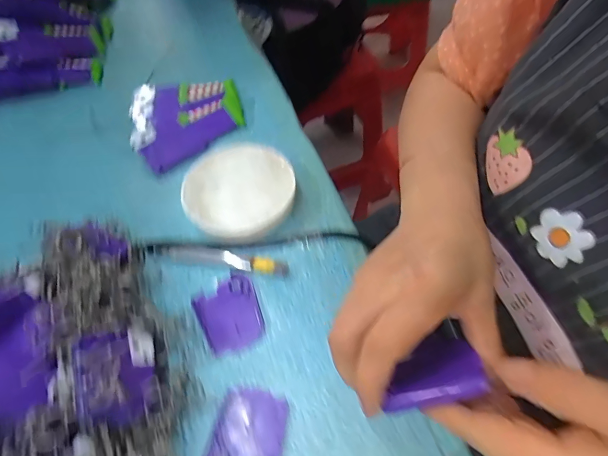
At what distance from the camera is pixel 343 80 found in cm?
89.0

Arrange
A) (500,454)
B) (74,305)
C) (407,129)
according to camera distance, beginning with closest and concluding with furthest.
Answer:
(500,454) → (74,305) → (407,129)

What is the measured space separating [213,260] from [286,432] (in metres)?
0.15

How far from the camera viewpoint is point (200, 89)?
1.451 ft

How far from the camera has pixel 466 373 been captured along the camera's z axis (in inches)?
7.89

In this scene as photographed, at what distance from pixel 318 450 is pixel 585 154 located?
9.94 inches

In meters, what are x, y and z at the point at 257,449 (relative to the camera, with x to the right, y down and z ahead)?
(-0.033, 0.156, 0.264)

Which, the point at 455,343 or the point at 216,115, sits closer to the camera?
the point at 455,343

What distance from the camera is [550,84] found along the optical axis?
0.22 meters

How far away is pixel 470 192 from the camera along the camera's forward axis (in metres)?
0.26

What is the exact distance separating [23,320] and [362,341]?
0.23 meters

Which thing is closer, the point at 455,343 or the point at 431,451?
the point at 455,343

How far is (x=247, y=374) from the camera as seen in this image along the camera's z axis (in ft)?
0.95

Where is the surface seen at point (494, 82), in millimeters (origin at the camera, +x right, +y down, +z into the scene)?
(153, -117, 300)

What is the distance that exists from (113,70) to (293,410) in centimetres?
86.3

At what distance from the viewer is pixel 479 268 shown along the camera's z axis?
220mm

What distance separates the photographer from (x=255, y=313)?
316mm

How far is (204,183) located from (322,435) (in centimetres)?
24.0

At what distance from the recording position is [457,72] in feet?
1.08

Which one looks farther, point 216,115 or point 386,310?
point 216,115

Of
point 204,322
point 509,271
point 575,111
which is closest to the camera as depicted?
point 575,111

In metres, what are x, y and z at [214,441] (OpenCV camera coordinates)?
(-0.063, 0.152, 0.266)

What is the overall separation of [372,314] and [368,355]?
0.02m
